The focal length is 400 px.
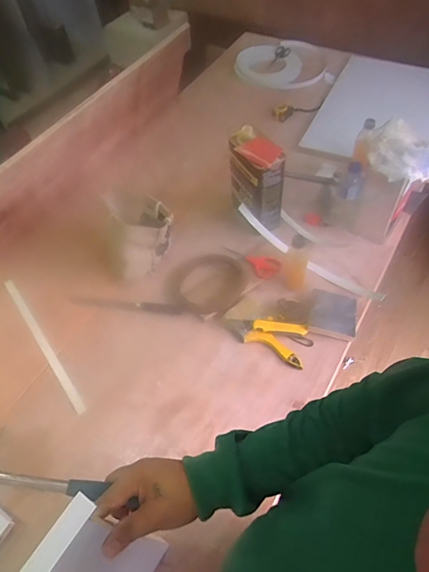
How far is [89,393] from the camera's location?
941 millimetres

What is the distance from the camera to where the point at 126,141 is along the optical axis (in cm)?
132.4

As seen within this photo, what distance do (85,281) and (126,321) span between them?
15.7 cm

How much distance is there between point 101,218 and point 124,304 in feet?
0.777

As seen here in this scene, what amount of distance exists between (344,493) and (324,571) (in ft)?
0.170

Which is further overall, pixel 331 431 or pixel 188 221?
pixel 188 221

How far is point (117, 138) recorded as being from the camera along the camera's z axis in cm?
131.0

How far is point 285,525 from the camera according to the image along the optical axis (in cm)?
34.0

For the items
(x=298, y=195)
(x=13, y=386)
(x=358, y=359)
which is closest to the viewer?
(x=13, y=386)

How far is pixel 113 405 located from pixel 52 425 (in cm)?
13.7

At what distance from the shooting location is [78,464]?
0.835 metres

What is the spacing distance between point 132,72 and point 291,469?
4.042 ft

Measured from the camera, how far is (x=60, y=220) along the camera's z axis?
3.949 ft

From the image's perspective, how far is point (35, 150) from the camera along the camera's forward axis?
1058 millimetres

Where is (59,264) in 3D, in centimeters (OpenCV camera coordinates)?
(-42.6, -5.9, 110.6)

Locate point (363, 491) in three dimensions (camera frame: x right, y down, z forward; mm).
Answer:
(103, 142, 278)

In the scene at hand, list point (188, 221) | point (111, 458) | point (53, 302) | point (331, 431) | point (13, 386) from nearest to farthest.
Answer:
point (331, 431) → point (111, 458) → point (13, 386) → point (53, 302) → point (188, 221)

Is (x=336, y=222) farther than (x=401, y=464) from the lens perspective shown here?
Yes

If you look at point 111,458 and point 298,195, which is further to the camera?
point 298,195

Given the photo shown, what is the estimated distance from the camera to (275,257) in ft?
3.475

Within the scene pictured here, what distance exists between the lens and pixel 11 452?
83.3 centimetres

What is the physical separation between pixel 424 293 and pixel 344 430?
140.1 centimetres

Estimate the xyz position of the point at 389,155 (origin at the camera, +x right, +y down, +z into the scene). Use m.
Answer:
(0.396, -0.295, 0.911)
